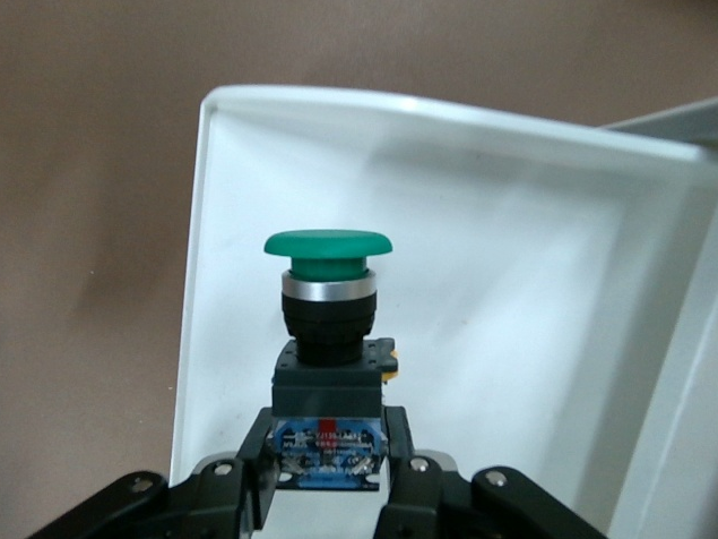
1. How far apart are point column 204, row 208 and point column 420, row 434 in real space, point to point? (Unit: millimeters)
157 mm.
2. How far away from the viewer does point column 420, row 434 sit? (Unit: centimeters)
22.9 cm.
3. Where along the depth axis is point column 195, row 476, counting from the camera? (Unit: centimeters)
11.9 cm.
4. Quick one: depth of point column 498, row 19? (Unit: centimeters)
26.3 cm.
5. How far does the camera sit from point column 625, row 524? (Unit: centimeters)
19.3 cm.
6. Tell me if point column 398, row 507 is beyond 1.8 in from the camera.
Yes.
